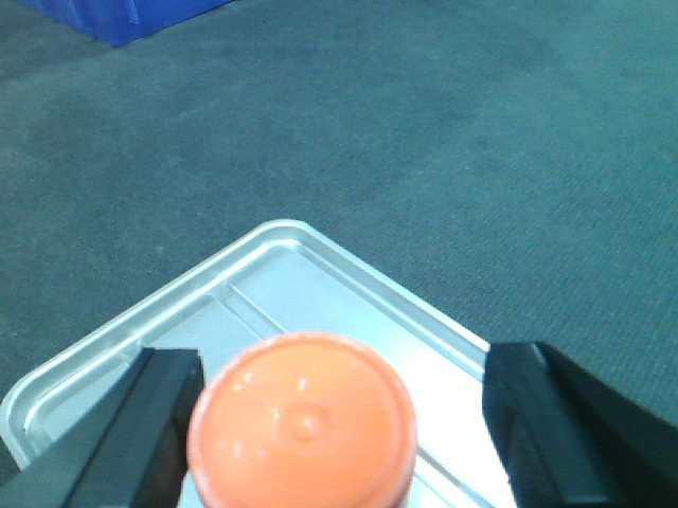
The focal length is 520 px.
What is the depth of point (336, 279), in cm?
23.6
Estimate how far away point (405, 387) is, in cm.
9.7
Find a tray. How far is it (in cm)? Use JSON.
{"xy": [283, 279], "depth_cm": 23.9}
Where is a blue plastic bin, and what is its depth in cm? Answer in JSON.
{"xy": [117, 21], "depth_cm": 40.7}
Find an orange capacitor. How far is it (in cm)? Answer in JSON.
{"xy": [302, 423], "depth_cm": 9.2}
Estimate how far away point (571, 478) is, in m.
0.070
